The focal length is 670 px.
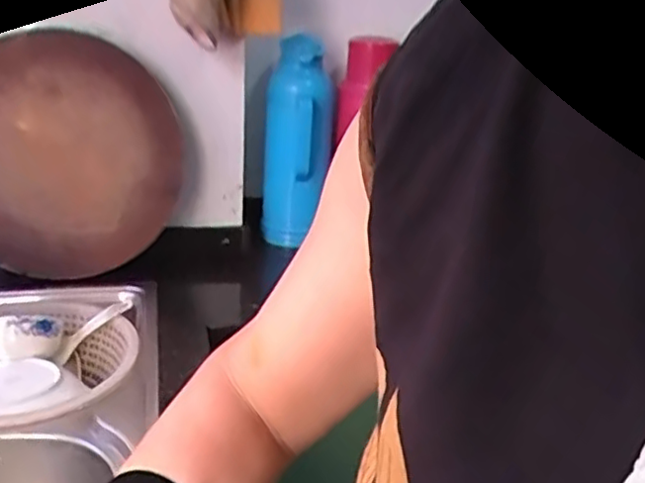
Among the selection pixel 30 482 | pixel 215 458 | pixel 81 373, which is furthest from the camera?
pixel 81 373

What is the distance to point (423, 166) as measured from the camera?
257 mm

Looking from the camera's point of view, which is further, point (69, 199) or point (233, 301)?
point (233, 301)

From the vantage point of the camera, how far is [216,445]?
374 millimetres

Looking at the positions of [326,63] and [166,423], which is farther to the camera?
[326,63]

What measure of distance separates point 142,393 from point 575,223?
69.0 centimetres

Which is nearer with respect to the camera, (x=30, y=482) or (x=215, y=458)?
(x=215, y=458)

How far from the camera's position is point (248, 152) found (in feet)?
3.721

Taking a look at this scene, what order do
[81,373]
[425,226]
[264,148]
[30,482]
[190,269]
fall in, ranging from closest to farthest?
[425,226] → [30,482] → [81,373] → [190,269] → [264,148]

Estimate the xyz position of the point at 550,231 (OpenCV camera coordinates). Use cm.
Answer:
(7.0, -0.3, 20.7)

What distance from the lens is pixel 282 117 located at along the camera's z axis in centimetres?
116.3

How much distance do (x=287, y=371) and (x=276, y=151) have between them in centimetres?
85.1

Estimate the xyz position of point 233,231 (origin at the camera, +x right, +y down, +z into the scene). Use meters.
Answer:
(-0.150, -0.018, 1.135)

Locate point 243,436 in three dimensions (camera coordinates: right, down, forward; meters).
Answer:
(-0.045, 0.112, 0.384)

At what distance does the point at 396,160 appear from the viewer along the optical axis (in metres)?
0.266

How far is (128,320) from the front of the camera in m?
0.914

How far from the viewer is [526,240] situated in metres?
0.213

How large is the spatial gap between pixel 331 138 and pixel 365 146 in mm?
951

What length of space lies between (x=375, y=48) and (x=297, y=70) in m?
0.145

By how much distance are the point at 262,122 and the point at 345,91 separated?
17.8 centimetres

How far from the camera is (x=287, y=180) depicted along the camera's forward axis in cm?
119.8

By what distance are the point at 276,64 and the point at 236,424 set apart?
91.5 centimetres

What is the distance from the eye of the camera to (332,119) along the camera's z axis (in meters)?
1.219
